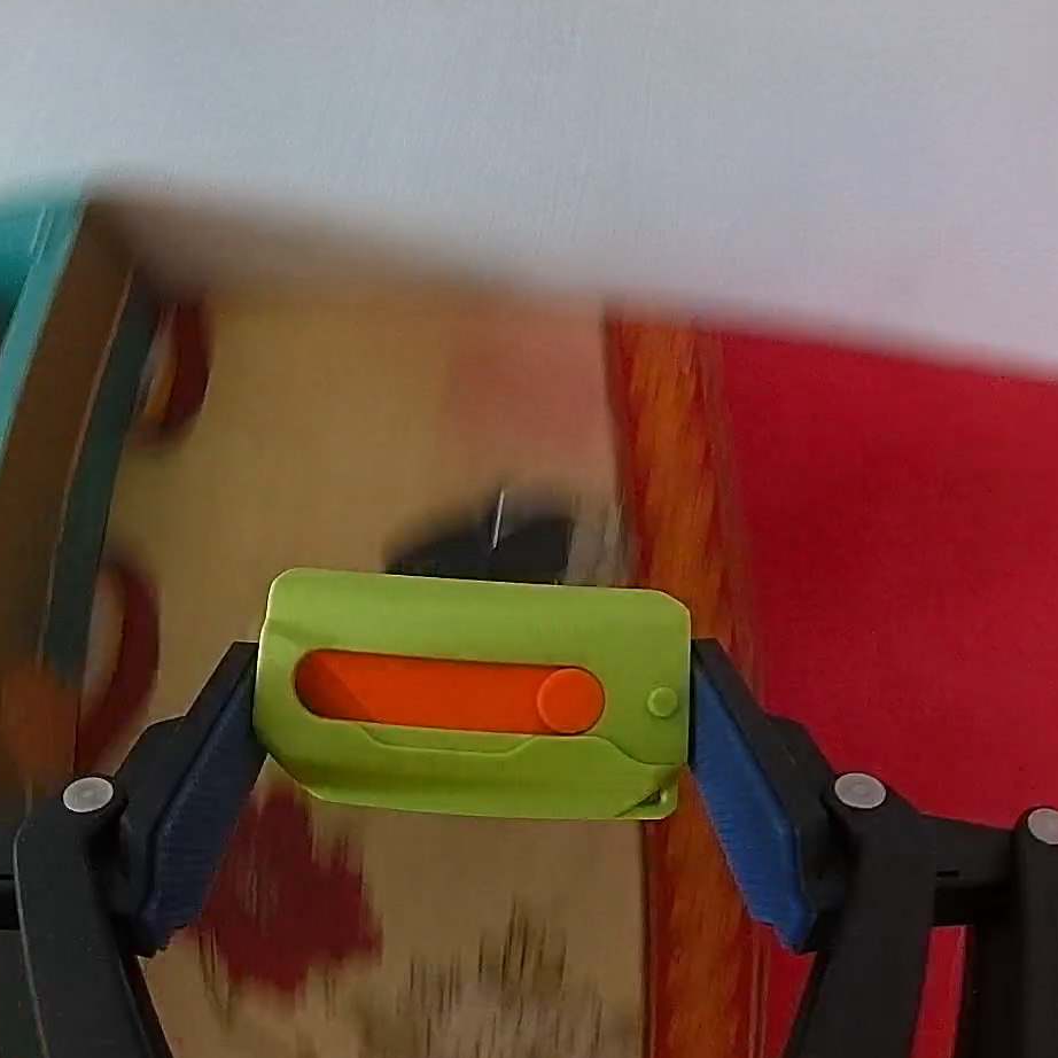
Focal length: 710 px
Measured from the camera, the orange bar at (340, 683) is 3.9 inches away.
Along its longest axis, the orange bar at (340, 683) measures 1.8 inches.
